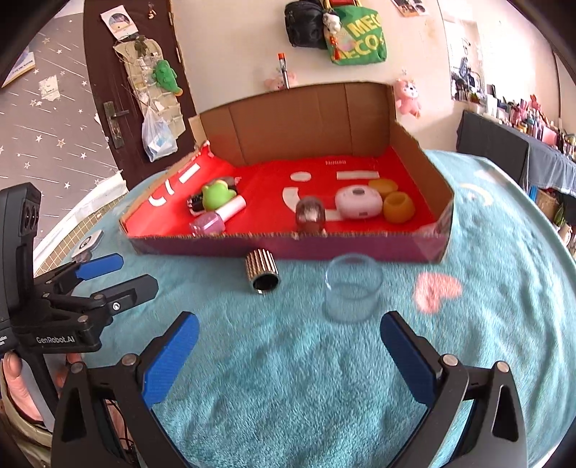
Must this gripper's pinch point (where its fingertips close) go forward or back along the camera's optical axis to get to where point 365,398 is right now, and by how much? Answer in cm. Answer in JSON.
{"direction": "back", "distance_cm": 2.5}

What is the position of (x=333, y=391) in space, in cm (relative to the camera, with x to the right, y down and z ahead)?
(2.7, 8.6, 11.3)

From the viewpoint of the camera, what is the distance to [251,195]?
307 millimetres

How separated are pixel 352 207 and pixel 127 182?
1.089 meters

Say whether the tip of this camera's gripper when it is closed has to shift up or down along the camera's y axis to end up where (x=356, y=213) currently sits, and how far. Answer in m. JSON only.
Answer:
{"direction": "up", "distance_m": 0.074}

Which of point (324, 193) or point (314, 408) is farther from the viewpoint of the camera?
point (324, 193)

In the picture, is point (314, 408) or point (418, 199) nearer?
point (314, 408)

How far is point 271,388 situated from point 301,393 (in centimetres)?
2.0

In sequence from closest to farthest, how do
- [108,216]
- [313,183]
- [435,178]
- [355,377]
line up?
[355,377], [435,178], [313,183], [108,216]

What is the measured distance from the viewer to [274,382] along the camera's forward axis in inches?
4.88

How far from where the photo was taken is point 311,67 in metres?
0.957

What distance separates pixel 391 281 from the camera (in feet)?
0.542

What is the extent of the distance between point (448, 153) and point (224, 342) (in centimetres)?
52.8

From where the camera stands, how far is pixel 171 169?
1.018ft

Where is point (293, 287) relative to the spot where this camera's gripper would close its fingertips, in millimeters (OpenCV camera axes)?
(3, -6, 52)

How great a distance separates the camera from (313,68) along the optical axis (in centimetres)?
96.2

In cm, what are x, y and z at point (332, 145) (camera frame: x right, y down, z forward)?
(7.6, -18.4, 35.3)

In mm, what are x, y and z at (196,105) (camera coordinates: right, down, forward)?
(-658, -1031, 1226)

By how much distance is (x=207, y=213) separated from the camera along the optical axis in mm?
253

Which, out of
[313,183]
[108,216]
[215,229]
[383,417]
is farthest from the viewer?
[108,216]

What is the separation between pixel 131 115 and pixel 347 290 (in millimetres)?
1260

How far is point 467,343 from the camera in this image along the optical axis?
106 mm

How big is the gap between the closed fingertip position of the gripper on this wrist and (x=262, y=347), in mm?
41

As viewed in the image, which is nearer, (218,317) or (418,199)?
(218,317)

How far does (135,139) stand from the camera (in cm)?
82.3

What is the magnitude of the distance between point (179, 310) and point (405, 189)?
277 millimetres

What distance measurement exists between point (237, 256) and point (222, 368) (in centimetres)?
11.0
